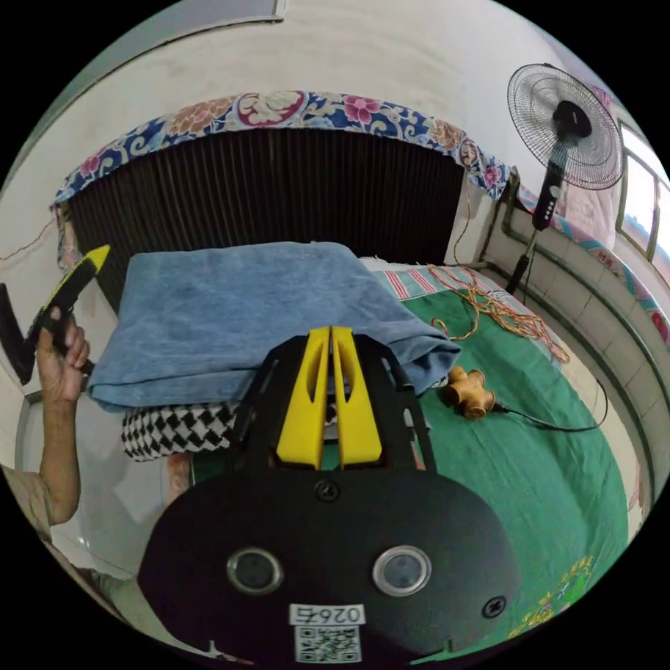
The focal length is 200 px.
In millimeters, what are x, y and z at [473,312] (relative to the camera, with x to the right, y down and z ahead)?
(394, -61, 504)

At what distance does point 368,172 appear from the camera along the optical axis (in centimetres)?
54.7

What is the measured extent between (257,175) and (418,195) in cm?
57.7

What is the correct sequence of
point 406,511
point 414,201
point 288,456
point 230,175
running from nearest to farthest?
point 406,511 < point 288,456 < point 230,175 < point 414,201

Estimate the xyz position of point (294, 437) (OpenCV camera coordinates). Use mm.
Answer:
(-14, 35, 65)

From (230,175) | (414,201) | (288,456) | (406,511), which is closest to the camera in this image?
(406,511)

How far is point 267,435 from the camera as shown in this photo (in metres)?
0.064

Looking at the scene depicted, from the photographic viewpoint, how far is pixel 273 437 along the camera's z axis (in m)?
0.064

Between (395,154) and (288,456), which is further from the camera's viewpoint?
(395,154)

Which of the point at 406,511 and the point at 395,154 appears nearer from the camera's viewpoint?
the point at 406,511

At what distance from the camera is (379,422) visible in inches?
2.69

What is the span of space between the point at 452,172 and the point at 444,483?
0.985 m

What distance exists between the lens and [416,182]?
1.968ft

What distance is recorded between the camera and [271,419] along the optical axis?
69mm

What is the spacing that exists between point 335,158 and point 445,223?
568mm

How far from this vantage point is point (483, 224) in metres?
0.990

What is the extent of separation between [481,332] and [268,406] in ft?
1.821

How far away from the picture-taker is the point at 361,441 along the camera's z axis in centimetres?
6.2

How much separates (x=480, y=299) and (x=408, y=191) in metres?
0.461

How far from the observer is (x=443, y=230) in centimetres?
78.9

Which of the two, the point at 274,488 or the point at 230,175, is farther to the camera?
the point at 230,175

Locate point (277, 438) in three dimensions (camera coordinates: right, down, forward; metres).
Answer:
(-0.020, 0.035, 0.064)
